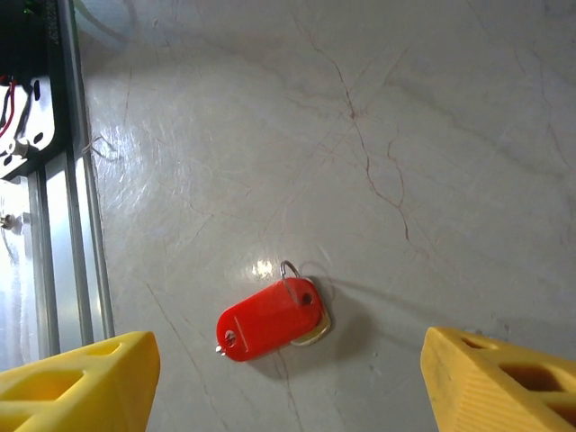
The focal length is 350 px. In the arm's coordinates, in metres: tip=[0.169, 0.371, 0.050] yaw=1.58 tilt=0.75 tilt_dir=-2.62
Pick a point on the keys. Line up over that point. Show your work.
Keys: pixel (270, 319)
Where the gripper would land: (335, 331)
Gap right in the image ≈ -0.024 m
Gap up in the image ≈ 0.003 m
Image right, in the arm's axes = (cos(yaw), sin(yaw)) = (cos(1.58), sin(1.58)) = (-0.009, 1.000)
Image up, in the arm's axes = (-sin(yaw), cos(yaw)) = (-1.000, -0.009)
Move = gap right × image right + gap up × image up = -0.024 × (-0.009, 1.000) + 0.003 × (-1.000, -0.009) = (-0.003, -0.024) m
Target = tip + move = (0.169, 0.371) + (-0.003, -0.024) = (0.166, 0.347) m
Distance to move = √((-0.003)² + (-0.024)²) = 0.024 m
Lined up already (within 0.02 m)? 0.024 ≥ 0.02, so no
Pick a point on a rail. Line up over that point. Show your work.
Rail: pixel (63, 226)
Where the gripper would land: (335, 331)
Gap right in the image ≈ -0.172 m
Gap up in the image ≈ 0.052 m
Image right, in the arm's axes = (cos(yaw), sin(yaw)) = (cos(1.58), sin(1.58)) = (-0.009, 1.000)
Image up, in the arm's axes = (-sin(yaw), cos(yaw)) = (-1.000, -0.009)
Move = gap right × image right + gap up × image up = -0.172 × (-0.009, 1.000) + 0.052 × (-1.000, -0.009) = (-0.050, -0.172) m
Target = tip + move = (0.169, 0.371) + (-0.050, -0.172) = (0.119, 0.199) m
Distance to move = √((-0.050)² + (-0.172)²) = 0.179 m
Lined up already (within 0.02 m)? 0.179 ≥ 0.02, so no
